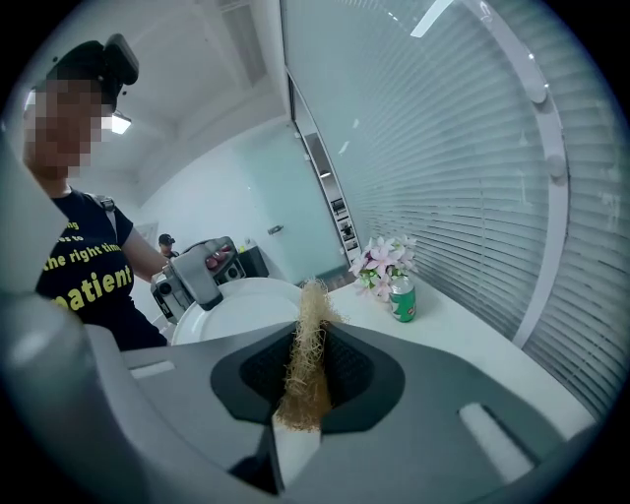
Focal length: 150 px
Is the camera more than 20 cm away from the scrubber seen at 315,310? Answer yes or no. No
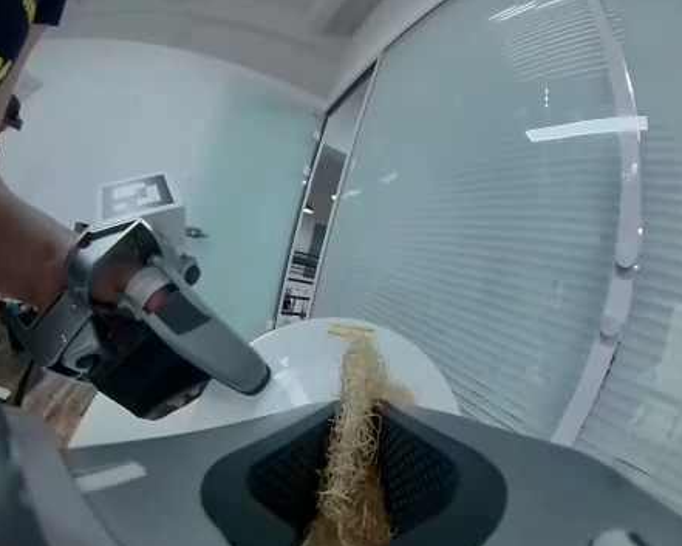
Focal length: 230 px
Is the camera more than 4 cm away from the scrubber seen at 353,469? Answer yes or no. Yes
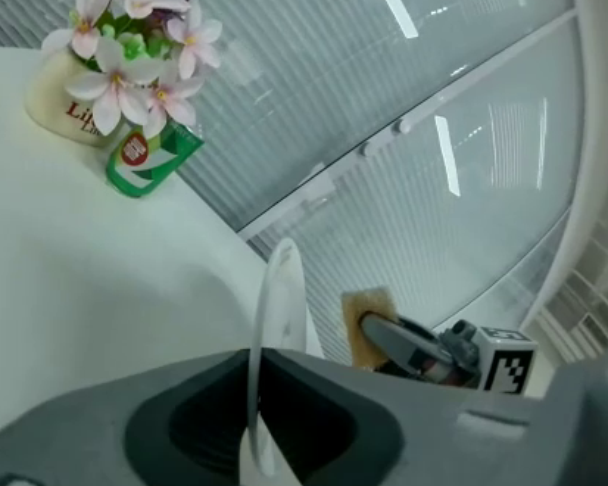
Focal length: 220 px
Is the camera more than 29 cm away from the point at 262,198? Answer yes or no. Yes
